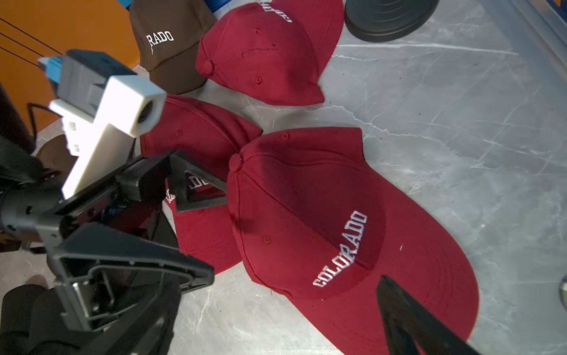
alignment move for the red COLORADO cap @ (198, 128)? Report lengths in m. Just the number. Use signs: + is left and down.
+0.103, -0.022
How far in front of the end effector tip, along its axis, is the red COLORADO cap @ (198, 128)? Report lengths in m. Just the number.
0.186
